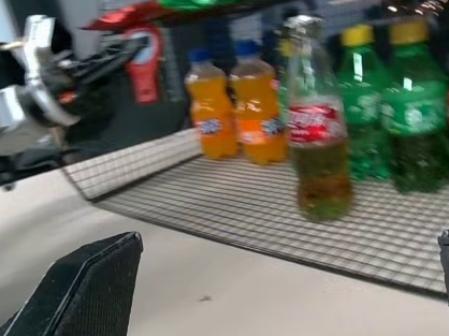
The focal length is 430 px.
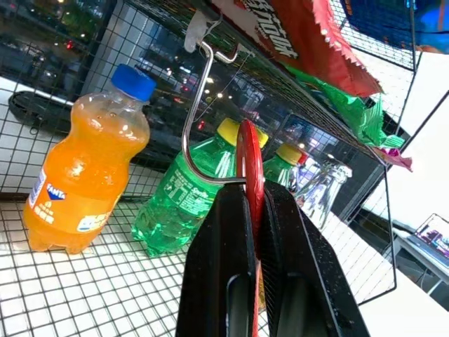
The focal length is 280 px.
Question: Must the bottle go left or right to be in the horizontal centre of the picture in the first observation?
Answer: Left.

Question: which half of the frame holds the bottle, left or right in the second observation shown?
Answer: Left.

